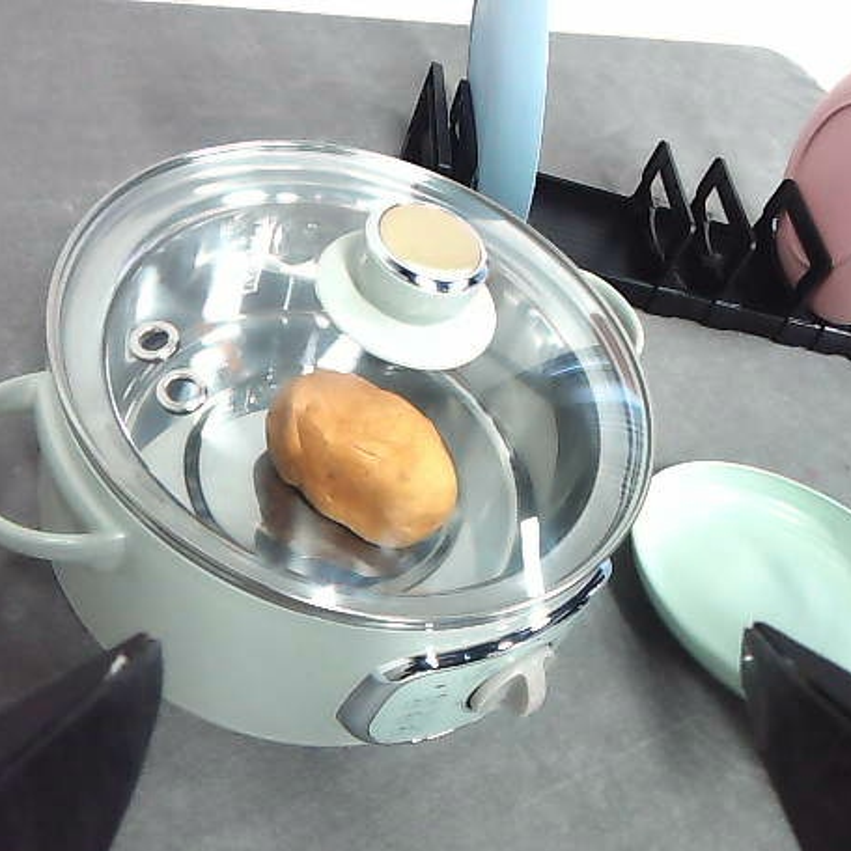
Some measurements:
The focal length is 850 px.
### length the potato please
0.093 m

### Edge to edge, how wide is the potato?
0.062 m

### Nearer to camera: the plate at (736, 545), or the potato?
the potato

